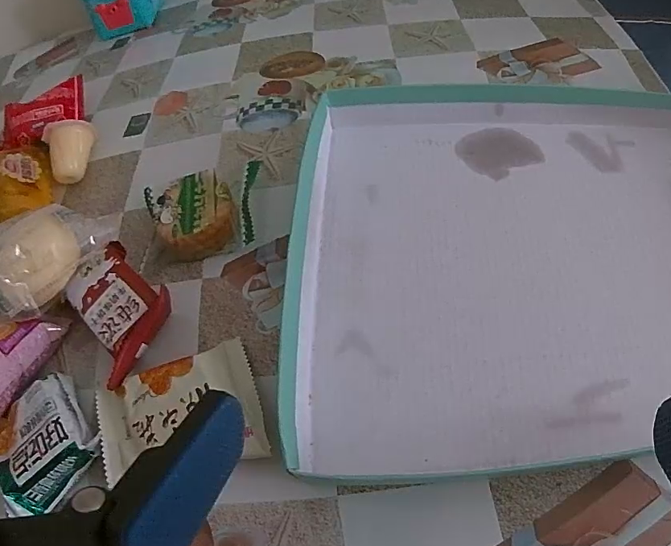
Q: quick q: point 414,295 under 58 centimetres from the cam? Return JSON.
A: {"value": true}
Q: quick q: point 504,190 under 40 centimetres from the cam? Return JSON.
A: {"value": true}
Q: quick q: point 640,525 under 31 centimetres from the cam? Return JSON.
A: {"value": true}
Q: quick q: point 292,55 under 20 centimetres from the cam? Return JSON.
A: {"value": false}
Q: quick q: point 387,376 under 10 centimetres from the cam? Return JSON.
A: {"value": false}
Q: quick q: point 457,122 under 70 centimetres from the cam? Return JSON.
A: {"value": true}
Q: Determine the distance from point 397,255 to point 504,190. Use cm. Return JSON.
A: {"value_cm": 7.7}
